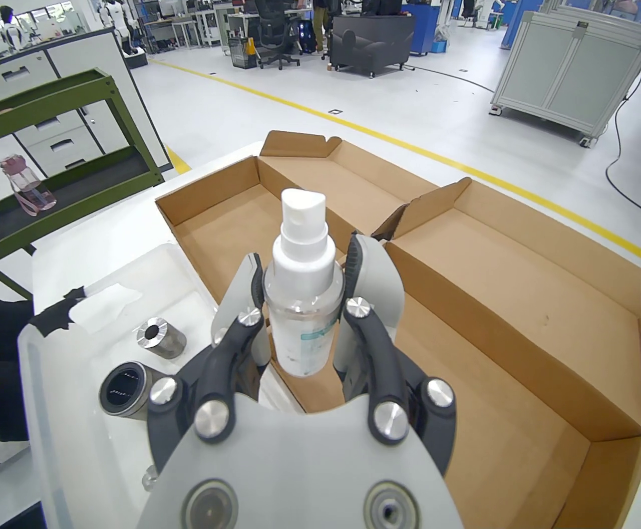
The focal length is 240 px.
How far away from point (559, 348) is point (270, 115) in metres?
2.560

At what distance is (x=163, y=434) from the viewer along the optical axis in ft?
0.191

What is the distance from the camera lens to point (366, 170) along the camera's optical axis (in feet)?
1.782

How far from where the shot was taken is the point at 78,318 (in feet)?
0.900

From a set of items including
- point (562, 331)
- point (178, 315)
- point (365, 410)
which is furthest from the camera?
point (178, 315)

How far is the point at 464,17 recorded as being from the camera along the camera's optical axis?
176.47 inches

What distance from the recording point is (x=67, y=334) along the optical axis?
27.9 cm

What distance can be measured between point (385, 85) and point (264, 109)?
4.739 ft

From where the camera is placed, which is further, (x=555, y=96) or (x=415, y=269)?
(x=555, y=96)

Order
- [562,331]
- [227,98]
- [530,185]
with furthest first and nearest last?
[227,98] > [530,185] > [562,331]

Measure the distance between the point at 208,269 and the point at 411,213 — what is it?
32.3 cm

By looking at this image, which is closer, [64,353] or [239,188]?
[64,353]

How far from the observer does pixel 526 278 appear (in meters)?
0.299

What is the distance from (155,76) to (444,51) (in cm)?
466.1

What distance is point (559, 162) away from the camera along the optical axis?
1.570 m

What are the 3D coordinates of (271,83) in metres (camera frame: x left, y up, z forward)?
(0.519, 2.124, 2.939)

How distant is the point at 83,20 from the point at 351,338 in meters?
6.243

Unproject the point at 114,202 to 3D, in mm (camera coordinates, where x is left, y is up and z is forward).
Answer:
(723, 182, 847)

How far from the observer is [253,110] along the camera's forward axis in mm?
2378

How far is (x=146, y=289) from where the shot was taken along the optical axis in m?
0.316

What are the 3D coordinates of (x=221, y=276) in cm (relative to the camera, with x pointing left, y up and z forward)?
(14.6, -3.7, 38.1)

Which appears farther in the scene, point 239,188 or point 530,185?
point 530,185

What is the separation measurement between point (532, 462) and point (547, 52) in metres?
2.661
